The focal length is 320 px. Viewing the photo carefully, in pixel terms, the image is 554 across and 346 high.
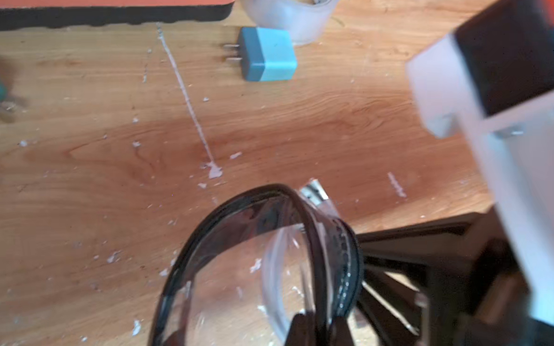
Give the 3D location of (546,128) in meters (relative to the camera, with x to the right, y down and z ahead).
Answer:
(0.084, -0.013, 0.086)

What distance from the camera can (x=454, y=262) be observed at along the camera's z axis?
0.345 feet

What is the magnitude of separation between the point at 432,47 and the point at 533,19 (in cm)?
2.9

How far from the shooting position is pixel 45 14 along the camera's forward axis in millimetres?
246

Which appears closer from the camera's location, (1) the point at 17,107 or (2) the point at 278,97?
(1) the point at 17,107

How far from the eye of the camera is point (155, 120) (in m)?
0.263

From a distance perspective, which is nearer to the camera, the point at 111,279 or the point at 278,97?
the point at 111,279

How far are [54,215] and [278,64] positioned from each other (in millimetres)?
189

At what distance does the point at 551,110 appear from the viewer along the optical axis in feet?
0.261

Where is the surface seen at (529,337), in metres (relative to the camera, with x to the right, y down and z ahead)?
(0.073, 0.045, 0.084)

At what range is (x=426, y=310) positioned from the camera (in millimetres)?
113

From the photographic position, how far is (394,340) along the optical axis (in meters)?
0.141

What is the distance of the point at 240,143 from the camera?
276mm

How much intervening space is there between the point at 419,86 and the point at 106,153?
223mm

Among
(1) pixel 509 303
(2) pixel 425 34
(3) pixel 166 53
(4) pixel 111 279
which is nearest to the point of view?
(1) pixel 509 303

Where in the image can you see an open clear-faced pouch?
(170, 294)

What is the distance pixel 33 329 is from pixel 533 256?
0.829 feet

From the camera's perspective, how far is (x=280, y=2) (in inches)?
11.14
